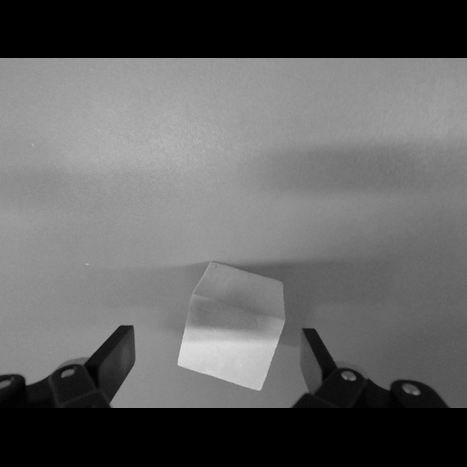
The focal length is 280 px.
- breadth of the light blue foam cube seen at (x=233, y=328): 61 millimeters.
